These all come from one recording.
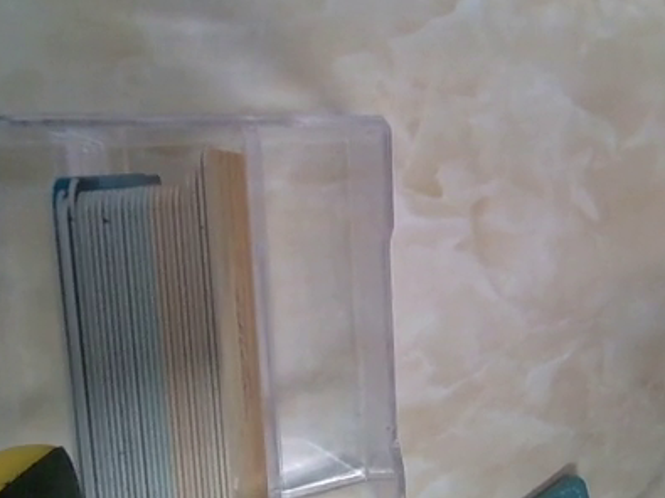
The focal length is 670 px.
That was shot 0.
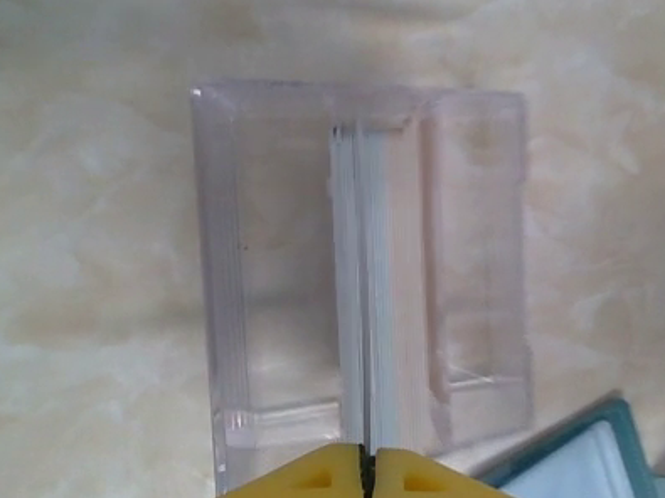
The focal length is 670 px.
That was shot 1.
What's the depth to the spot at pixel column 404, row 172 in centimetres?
23.0 centimeters
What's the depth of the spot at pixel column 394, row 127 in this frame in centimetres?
22.9 centimeters
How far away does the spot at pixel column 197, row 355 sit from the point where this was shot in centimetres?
21.4 centimeters
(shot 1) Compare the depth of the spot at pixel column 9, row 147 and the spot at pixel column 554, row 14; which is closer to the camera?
The spot at pixel column 9, row 147
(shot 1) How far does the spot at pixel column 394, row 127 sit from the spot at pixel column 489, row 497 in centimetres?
16.9 centimeters
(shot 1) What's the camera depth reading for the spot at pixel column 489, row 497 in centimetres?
7.5 centimeters
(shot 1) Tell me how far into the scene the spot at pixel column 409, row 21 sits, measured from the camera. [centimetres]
22.9 centimeters
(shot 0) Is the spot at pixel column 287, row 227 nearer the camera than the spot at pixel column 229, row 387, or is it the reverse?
The spot at pixel column 229, row 387
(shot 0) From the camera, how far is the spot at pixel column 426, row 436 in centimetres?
20.8 centimeters
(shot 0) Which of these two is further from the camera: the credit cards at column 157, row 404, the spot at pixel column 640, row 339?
The spot at pixel column 640, row 339
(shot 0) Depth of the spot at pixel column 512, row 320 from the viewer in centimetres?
22.0 centimeters
